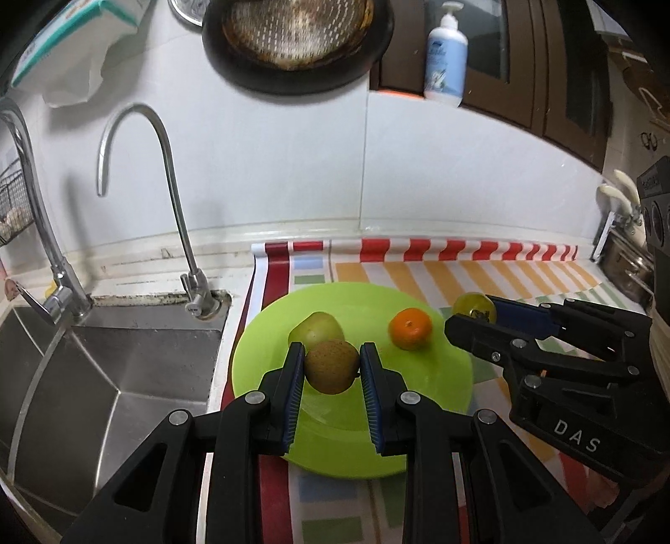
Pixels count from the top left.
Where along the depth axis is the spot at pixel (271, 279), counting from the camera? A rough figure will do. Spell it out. thirty-five centimetres
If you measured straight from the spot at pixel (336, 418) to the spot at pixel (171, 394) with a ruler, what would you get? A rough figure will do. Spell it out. seventeen centimetres
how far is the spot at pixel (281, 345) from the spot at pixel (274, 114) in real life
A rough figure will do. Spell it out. twenty-seven centimetres
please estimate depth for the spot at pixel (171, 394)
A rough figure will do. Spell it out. twenty-one centimetres
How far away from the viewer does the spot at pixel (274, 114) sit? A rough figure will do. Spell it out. twenty-seven centimetres
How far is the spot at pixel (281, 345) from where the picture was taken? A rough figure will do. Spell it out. twenty-four centimetres
